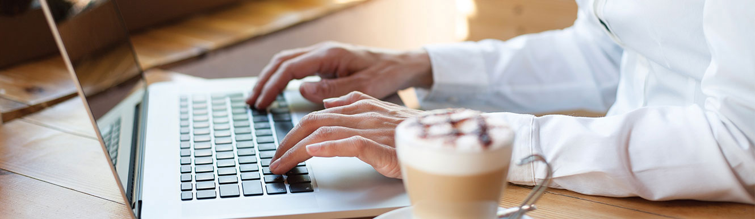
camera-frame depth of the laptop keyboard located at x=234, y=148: 38.2 inches.
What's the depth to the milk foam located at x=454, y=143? 26.5 inches.
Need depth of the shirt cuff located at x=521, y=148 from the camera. 35.0 inches.
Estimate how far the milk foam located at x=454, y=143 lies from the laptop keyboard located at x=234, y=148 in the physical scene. 14.6 inches.
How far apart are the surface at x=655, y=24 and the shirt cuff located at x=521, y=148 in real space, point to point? 9.5 inches.
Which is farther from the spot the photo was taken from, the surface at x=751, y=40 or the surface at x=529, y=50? The surface at x=529, y=50.
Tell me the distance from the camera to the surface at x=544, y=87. 51.3 inches.
